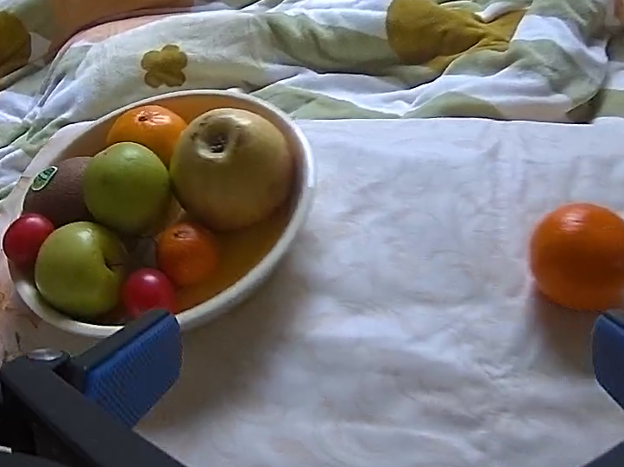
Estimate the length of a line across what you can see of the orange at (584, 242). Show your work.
True size: about 5.3 cm
Opposite edges: (574, 308), (591, 204)
Size in pixels = sqrt((591 - 574)^2 + (308 - 204)^2) = 105 px
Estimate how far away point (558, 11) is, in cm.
75.8
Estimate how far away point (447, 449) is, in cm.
26.9
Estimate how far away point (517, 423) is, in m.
0.275
